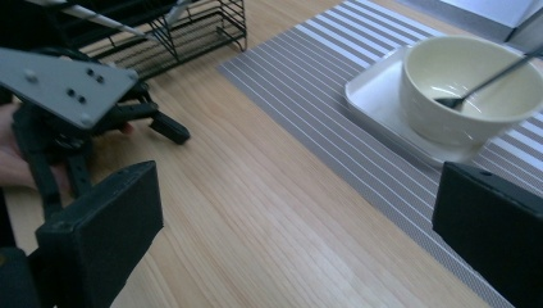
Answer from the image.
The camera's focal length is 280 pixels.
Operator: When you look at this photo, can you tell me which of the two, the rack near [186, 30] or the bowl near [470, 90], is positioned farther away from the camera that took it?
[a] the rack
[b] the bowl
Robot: [a] the rack
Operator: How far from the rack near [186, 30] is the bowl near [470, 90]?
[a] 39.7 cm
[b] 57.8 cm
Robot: [a] 39.7 cm
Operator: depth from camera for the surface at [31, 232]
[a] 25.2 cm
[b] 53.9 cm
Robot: [a] 25.2 cm
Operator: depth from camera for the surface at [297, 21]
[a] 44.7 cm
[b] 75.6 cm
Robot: [a] 44.7 cm
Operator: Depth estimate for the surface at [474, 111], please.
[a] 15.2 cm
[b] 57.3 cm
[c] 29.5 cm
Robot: [c] 29.5 cm
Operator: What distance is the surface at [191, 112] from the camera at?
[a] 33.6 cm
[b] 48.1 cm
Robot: [a] 33.6 cm
